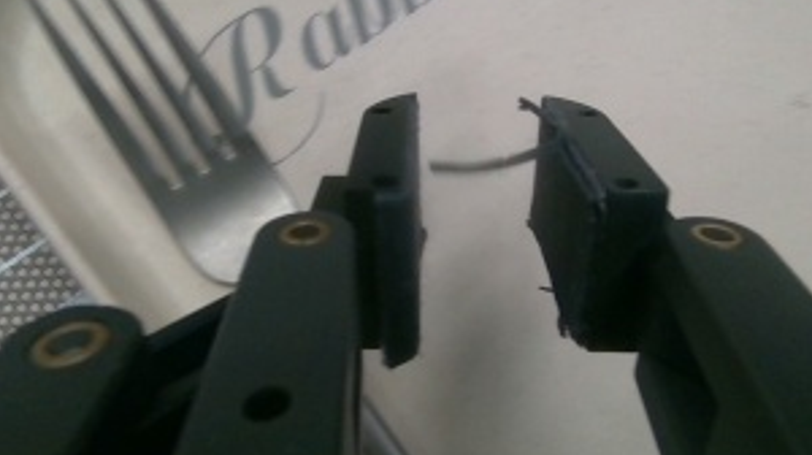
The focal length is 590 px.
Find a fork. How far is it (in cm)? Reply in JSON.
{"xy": [212, 185], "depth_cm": 12.0}
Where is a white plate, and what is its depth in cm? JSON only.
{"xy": [770, 17], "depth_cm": 15.3}
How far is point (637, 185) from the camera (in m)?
0.080
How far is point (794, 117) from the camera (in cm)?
14.8
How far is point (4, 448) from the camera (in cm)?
4.9
